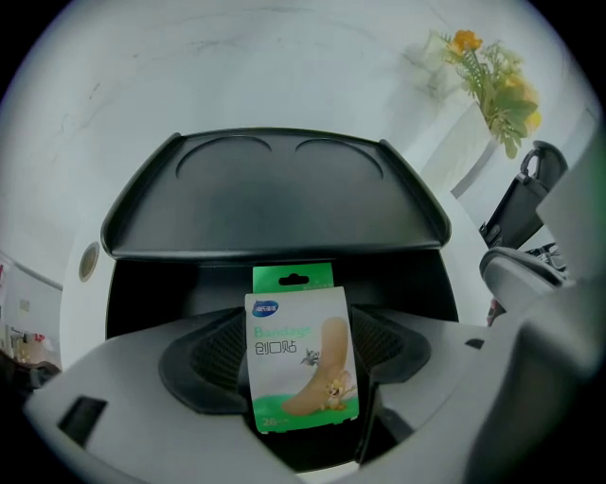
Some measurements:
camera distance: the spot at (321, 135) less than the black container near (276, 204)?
no

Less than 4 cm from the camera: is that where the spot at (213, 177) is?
no

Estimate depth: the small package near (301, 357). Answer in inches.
3.0 in

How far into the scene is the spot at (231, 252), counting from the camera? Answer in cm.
6.5 cm

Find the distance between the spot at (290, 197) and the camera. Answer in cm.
8.7 cm

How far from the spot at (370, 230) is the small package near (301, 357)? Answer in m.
0.092 m

